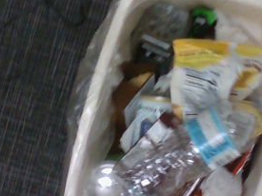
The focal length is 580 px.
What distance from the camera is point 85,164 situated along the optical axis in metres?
0.663

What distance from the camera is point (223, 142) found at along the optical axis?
0.687 meters

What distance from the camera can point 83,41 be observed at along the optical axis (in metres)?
1.031

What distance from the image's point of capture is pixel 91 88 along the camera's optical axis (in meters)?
0.643

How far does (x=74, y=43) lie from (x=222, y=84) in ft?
1.447

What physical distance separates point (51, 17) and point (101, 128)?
0.406m

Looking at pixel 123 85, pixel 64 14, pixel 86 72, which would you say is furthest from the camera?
pixel 64 14

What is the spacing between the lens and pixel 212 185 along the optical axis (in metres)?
0.700

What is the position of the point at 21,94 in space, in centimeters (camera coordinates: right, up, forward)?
(-19.9, 0.6, 104.6)

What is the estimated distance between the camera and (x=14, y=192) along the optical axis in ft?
3.449

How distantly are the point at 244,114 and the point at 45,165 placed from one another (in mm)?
465

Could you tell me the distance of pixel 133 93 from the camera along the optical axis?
0.720 m

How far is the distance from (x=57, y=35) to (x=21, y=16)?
7.5 cm

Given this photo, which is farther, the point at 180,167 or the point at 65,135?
the point at 65,135

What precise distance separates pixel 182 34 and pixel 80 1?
361mm

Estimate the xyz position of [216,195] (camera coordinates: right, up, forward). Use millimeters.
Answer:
(102, -116, 693)

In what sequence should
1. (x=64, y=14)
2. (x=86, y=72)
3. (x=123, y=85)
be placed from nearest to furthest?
(x=86, y=72) → (x=123, y=85) → (x=64, y=14)

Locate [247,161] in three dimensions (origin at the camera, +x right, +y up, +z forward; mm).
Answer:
(144, -78, 719)

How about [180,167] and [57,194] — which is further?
[57,194]

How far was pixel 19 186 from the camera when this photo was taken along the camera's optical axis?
105.0 centimetres

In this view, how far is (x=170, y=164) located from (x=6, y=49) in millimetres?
478

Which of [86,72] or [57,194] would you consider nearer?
[86,72]

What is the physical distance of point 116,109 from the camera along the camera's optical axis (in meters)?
0.720
